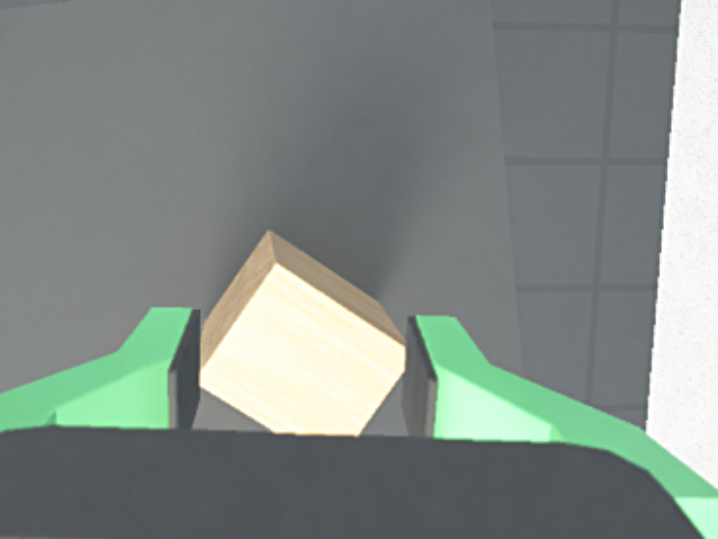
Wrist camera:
Which is farther away in this picture, point [24, 230] or point [627, 335]?
Answer: In this photo, of point [24, 230] and point [627, 335], the more distant one is point [627, 335].
Distance from camera to point [432, 273]: does it exceed 13 centimeters? Reply YES or NO.
Answer: YES
Based on this photo, what's the distance between point [627, 335] and point [432, 273]? Report lengths in cm. A rough figure will do.
Answer: The distance from point [627, 335] to point [432, 273] is 9 centimeters.
